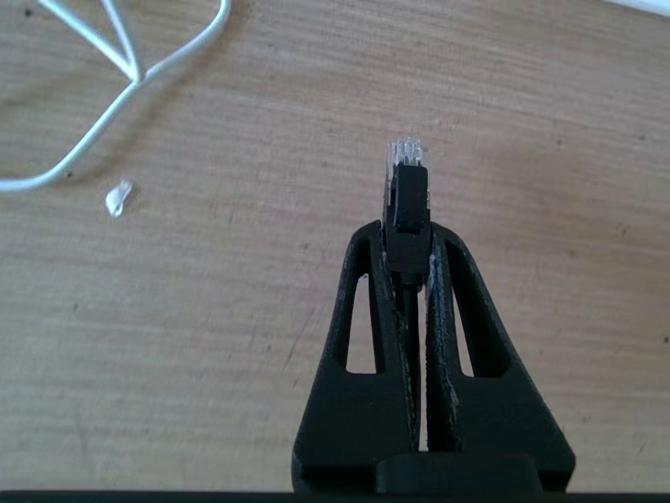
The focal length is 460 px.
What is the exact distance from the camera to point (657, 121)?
0.16m

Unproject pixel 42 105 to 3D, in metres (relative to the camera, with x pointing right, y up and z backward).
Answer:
(-0.089, 0.045, -0.145)

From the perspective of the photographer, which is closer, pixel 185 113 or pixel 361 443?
pixel 361 443

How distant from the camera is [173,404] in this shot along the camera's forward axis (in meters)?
0.14

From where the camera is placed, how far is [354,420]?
0.07 metres

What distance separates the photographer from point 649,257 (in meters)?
0.16

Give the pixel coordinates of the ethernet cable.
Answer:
(407,185)

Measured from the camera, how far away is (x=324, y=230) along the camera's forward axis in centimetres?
14.6

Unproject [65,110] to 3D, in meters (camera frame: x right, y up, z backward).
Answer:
(-0.083, 0.043, -0.145)

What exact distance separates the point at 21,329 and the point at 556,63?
7.50 inches

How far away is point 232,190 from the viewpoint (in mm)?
143

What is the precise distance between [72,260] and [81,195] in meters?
0.02

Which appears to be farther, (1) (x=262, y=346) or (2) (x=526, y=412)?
(1) (x=262, y=346)

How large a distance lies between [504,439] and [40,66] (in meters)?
0.17

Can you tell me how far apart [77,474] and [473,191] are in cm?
14.7

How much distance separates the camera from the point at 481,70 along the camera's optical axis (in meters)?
0.15

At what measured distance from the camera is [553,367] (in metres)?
0.15
